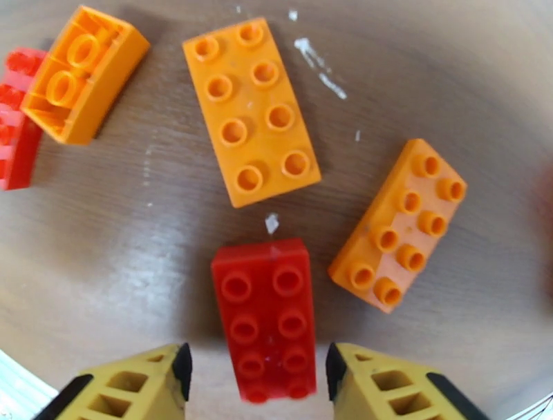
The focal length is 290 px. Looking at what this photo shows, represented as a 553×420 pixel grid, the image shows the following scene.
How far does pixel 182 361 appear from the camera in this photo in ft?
0.267

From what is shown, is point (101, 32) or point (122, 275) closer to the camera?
point (101, 32)

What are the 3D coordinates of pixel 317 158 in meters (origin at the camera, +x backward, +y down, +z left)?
(-0.103, -0.020, -0.019)

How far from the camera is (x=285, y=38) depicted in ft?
0.312

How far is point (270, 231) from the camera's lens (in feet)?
0.352

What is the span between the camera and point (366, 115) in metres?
0.101

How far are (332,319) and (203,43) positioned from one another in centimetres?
11.8

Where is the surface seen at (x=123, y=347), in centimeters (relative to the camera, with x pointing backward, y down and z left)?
(-11.5, 6.5, 6.9)

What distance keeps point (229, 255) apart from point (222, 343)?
0.047 m

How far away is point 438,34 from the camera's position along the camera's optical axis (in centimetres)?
9.4

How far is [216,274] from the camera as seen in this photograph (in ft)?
0.291

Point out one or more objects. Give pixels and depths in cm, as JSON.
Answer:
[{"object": "orange brick", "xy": [397, 224], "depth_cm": 9.8}]

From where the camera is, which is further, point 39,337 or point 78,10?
point 39,337

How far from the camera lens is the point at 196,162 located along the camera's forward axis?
10.2 centimetres

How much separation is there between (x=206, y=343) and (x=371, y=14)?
0.159 metres

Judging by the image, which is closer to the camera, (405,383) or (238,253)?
(405,383)

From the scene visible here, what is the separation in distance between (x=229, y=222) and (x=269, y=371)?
0.058 meters

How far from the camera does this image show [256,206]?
10.6 cm
